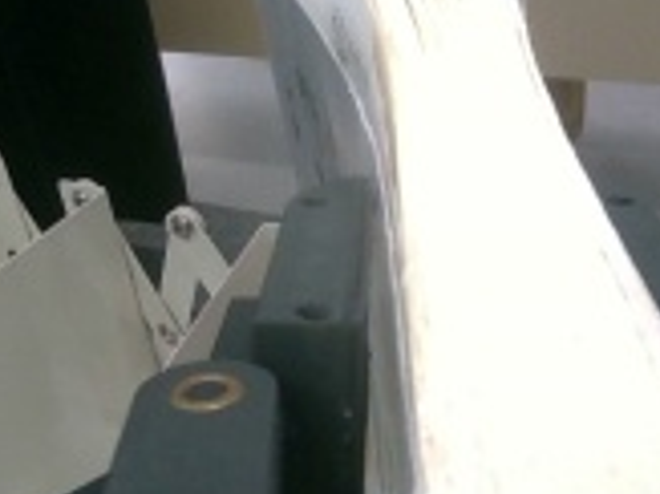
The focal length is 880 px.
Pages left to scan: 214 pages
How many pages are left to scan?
There are 214 pages left to scan.

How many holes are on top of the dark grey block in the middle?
There are two holes on top of it.

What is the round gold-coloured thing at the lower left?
A brass-coloured metal ring

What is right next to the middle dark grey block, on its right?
A bright cream, page-like stack is next to the block on its right.

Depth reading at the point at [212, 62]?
From the viewpoint of this photo, the point at [212, 62] is 2.71 meters away.

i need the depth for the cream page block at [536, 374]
From the lens, the cream page block at [536, 374] is about 0.07 meters away.

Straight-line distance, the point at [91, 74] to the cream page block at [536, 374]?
The segment joining the point at [91, 74] and the cream page block at [536, 374] has a length of 1.41 meters.

